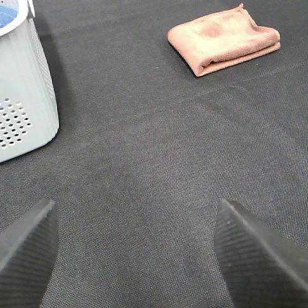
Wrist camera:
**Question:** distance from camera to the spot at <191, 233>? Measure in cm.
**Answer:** 37

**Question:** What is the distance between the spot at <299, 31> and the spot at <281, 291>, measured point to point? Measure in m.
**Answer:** 0.66

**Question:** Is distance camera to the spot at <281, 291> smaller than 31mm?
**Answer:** No.

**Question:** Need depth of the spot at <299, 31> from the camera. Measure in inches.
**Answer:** 25

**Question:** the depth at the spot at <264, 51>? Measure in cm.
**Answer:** 58

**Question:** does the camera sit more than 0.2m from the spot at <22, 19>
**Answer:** Yes.

